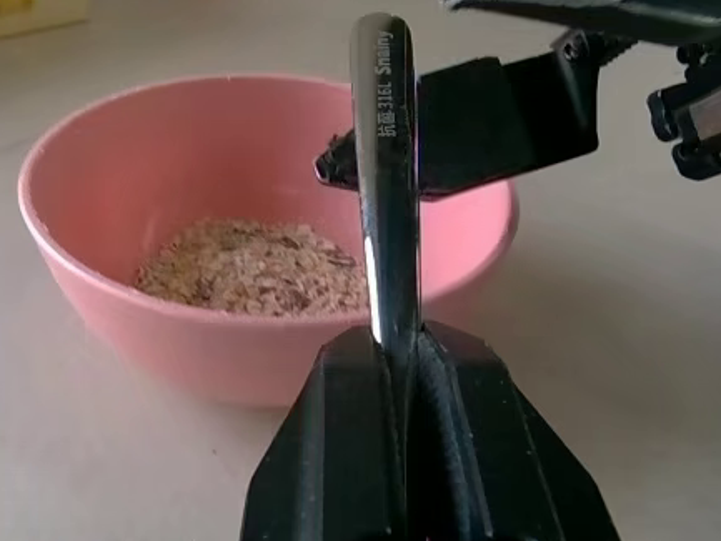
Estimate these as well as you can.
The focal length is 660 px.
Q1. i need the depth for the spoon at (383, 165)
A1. The depth is 4.0 inches.

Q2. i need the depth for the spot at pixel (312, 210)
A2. The depth is 9.4 inches.

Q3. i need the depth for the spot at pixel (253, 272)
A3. The depth is 8.5 inches.

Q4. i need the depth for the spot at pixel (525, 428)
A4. The depth is 2.6 inches.

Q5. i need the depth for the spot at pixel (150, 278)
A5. The depth is 8.1 inches.

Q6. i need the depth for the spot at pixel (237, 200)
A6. The depth is 9.4 inches.

